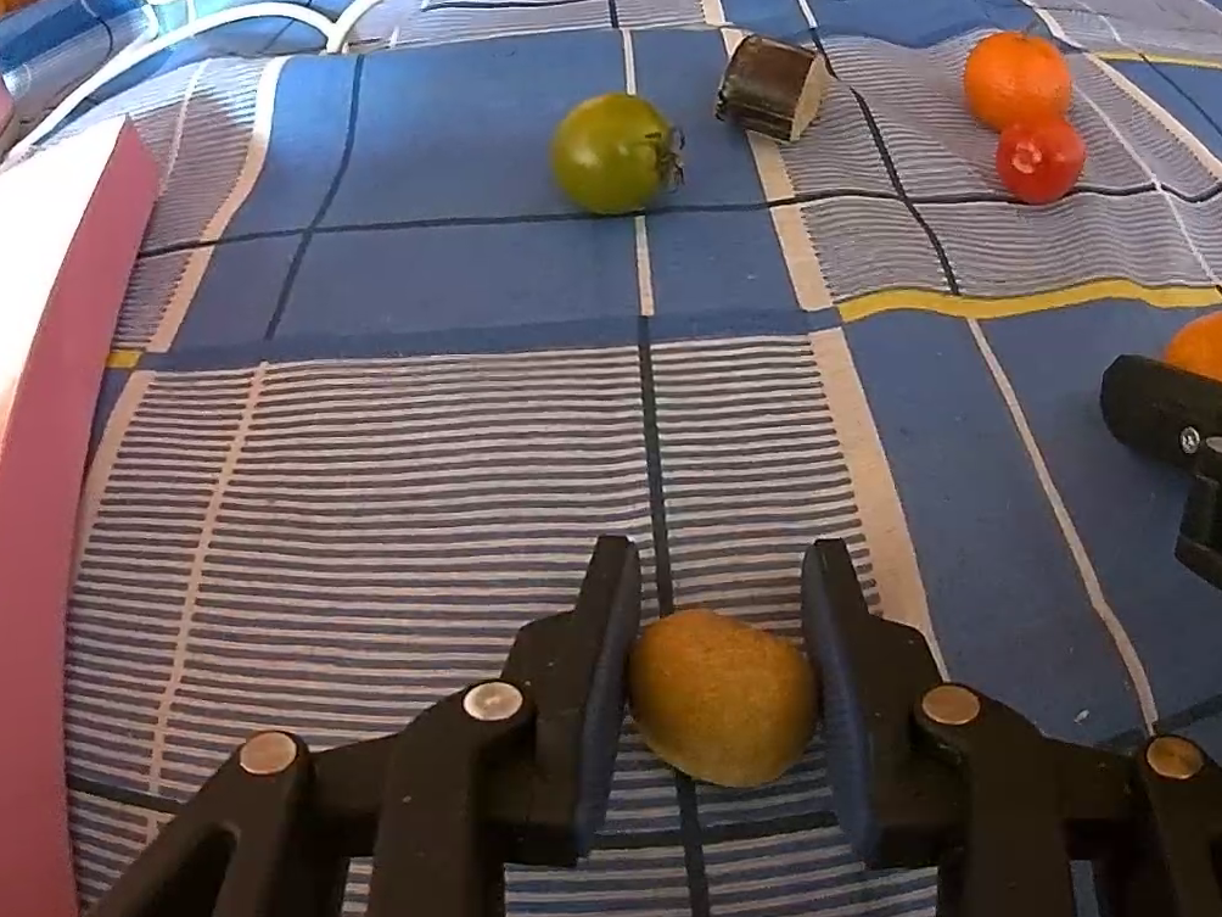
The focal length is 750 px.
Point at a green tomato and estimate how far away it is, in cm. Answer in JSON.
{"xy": [611, 152], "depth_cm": 18.3}
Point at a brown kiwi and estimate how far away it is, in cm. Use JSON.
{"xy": [724, 698], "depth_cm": 9.4}
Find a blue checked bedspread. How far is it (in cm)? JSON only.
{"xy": [481, 296], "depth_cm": 17.4}
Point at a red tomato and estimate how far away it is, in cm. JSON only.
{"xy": [1041, 158], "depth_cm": 19.9}
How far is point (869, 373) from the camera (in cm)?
16.1
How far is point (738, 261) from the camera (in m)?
0.19
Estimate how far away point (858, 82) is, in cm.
25.2
